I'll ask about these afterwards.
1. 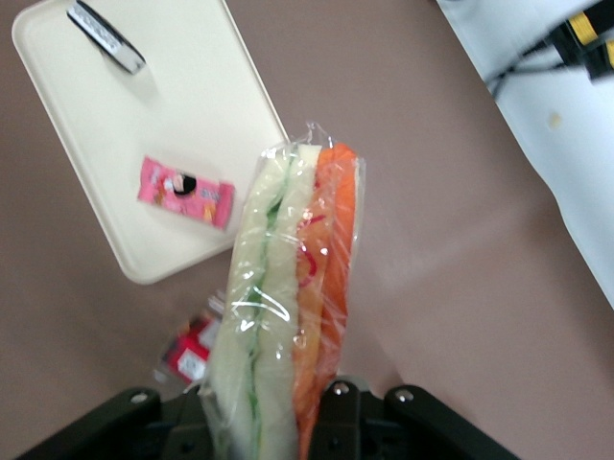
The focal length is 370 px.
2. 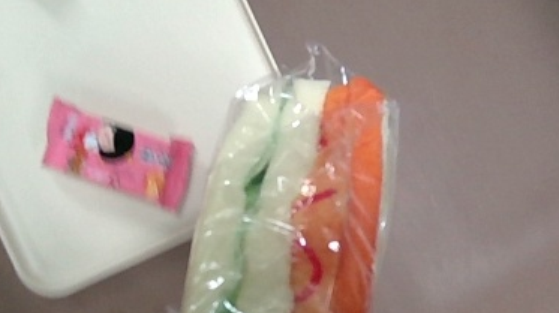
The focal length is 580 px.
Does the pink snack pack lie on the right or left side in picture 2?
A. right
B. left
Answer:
B. left
